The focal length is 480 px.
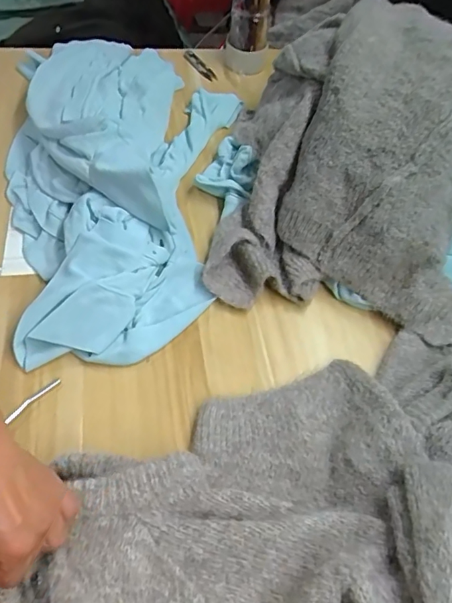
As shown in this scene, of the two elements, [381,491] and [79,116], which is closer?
[381,491]

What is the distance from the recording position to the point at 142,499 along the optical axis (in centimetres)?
41.9

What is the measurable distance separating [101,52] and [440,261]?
2.342 feet

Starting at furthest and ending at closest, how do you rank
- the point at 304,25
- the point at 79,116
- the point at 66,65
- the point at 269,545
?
the point at 304,25, the point at 66,65, the point at 79,116, the point at 269,545

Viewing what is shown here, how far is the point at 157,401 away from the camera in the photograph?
21.43 inches

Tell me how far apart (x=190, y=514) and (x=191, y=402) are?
145 mm

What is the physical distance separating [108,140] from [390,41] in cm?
41.0

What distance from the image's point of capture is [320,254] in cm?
61.8

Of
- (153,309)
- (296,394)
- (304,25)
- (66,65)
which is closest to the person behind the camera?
(296,394)

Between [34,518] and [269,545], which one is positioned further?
[269,545]

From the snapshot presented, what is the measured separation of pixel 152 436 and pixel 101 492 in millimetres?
125

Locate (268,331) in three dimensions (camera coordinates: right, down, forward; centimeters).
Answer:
(5.4, 3.7, 59.8)

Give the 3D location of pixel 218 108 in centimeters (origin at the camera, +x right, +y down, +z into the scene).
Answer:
(-1.3, -34.8, 85.0)

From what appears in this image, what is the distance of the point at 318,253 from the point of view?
0.619 metres

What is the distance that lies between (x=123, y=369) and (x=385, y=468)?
29.9cm

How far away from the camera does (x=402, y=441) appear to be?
460 millimetres

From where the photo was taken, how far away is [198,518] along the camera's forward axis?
1.364 ft

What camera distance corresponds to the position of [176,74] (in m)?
0.895

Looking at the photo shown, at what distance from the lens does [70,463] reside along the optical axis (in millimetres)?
451

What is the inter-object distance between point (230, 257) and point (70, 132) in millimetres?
284

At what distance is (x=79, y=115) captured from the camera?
0.682 metres

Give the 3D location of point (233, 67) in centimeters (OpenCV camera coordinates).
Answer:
(1.4, -45.7, 91.7)

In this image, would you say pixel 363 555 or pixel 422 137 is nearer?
pixel 363 555
